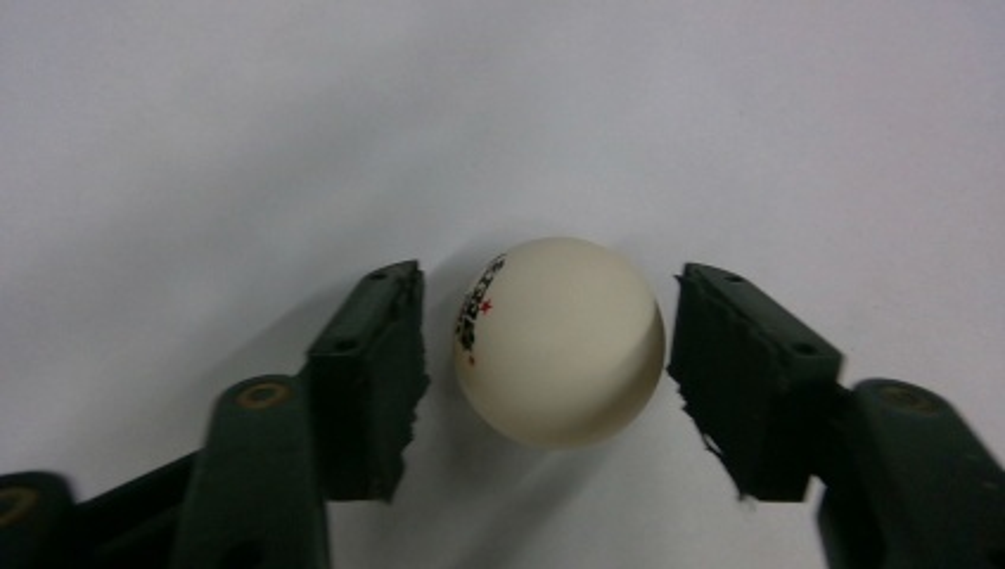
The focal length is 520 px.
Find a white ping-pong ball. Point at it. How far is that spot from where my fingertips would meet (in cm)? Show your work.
Where the fingertips would meet: pixel (549, 314), depth ≈ 11.2 cm
White ping-pong ball: pixel (558, 344), depth ≈ 8.7 cm
Forward = object depth − fingertip depth = 8.7 − 11.2 = -2.5 cm
Right of the fingertips ≈ -0.1 cm
Down from the fingertips ≈ 0.4 cm
Distance = √(forward² + right² + down²) = √((-2.5)² + (-0.1)² + 0.4²) = 2.5 cm
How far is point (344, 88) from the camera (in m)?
0.12
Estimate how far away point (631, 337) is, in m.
0.08
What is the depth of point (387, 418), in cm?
7.6
